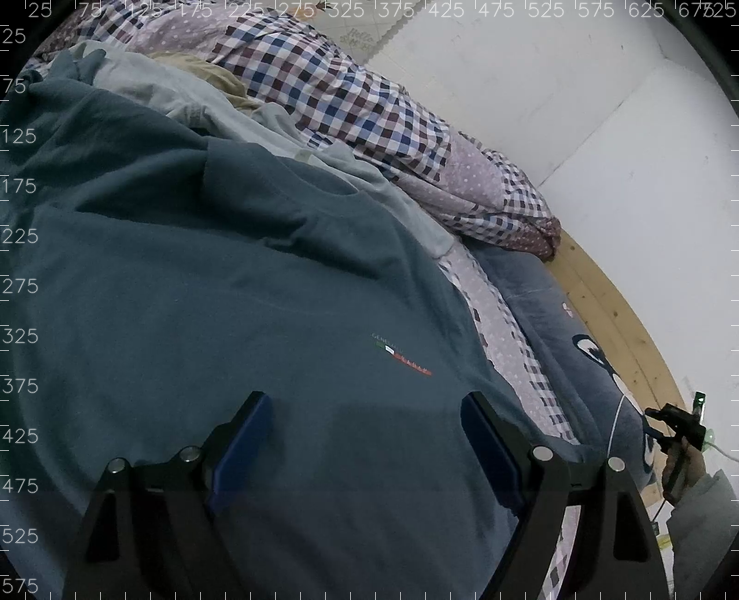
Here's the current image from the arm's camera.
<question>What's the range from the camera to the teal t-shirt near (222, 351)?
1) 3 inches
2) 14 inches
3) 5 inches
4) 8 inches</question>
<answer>3</answer>
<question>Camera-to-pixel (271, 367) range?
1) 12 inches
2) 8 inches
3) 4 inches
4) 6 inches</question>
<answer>4</answer>
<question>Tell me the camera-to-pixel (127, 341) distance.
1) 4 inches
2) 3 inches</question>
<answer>1</answer>
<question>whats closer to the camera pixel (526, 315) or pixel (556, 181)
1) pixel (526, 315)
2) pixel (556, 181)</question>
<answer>1</answer>
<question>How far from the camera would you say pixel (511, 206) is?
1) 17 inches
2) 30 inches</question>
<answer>2</answer>
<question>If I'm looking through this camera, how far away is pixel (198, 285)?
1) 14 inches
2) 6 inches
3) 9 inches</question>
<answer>2</answer>
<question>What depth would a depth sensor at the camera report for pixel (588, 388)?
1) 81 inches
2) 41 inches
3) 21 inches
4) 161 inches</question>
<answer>3</answer>
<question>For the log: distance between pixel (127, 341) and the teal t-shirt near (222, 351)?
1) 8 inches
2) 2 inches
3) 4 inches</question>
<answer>2</answer>
